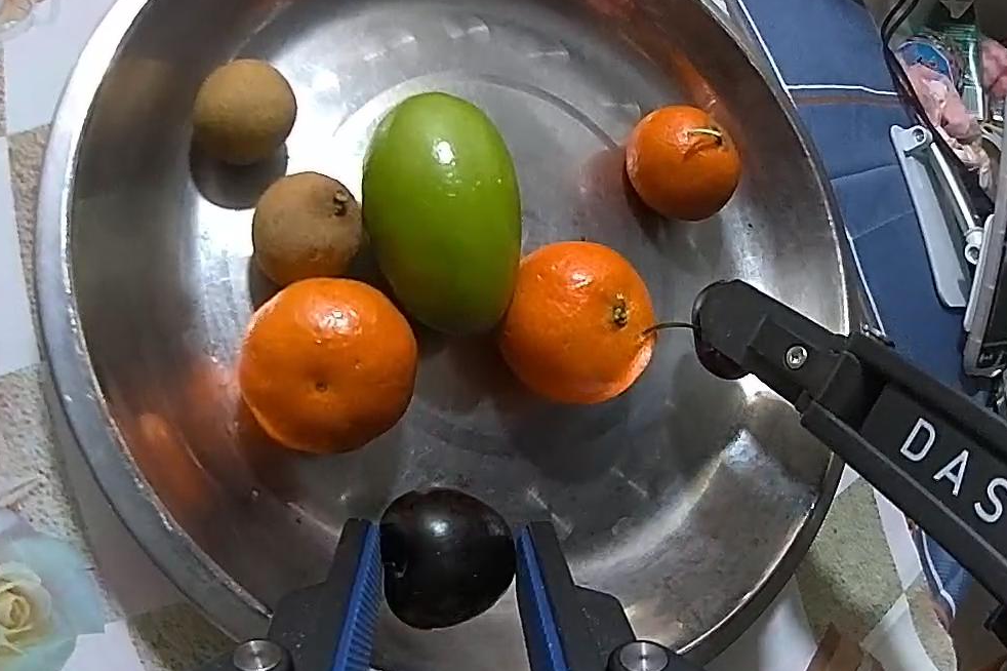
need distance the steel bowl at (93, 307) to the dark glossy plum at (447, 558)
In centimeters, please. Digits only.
8.2
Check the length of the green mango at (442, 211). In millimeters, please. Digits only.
56
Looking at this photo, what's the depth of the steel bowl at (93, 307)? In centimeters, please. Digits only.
10.7
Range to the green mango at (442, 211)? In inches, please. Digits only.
5.1
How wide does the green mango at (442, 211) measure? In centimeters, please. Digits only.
3.5
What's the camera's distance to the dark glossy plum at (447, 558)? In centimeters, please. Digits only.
11.3
